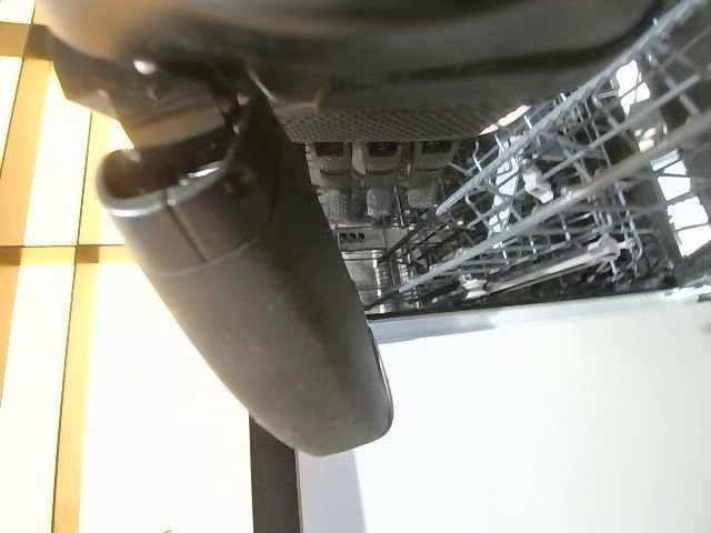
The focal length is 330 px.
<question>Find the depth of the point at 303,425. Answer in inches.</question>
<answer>It's 3.2 inches away.</answer>
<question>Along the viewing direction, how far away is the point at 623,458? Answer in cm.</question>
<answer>35.2 centimetres, roughly.</answer>
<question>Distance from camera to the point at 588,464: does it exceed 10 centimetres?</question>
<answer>yes</answer>
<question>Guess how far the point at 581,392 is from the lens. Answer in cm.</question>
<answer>It's roughly 36.0 centimetres from the lens.</answer>
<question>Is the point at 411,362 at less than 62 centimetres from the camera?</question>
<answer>yes</answer>
